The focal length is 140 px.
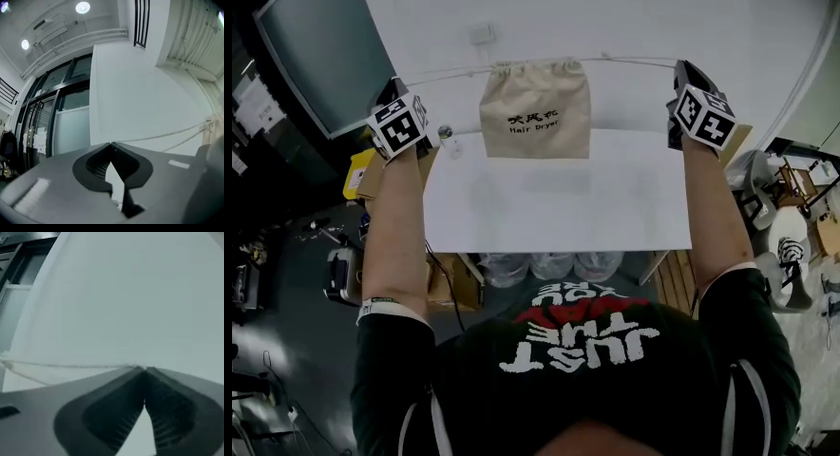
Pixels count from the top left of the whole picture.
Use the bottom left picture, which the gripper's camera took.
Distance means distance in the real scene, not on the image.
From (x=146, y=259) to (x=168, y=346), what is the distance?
540 mm

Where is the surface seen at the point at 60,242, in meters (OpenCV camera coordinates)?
(-0.460, -0.759, 0.960)

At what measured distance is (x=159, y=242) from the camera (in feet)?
2.469

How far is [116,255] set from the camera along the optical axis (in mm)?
812

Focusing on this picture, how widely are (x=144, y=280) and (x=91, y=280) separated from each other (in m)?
0.323

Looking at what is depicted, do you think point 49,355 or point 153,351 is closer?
point 153,351

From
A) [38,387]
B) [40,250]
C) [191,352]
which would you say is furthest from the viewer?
[40,250]

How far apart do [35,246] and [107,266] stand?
1463 mm

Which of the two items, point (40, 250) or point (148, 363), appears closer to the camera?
point (148, 363)

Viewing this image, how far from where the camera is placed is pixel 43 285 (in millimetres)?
899

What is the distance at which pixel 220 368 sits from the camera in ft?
1.863

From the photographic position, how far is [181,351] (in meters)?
0.627

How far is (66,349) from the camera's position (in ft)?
2.545

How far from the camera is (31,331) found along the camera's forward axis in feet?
2.799

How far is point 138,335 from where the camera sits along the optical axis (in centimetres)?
69.1

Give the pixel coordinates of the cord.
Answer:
[62,365]

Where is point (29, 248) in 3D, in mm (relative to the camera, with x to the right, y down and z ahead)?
(-1195, -1169, 1604)

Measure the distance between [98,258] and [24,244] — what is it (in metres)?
1.519
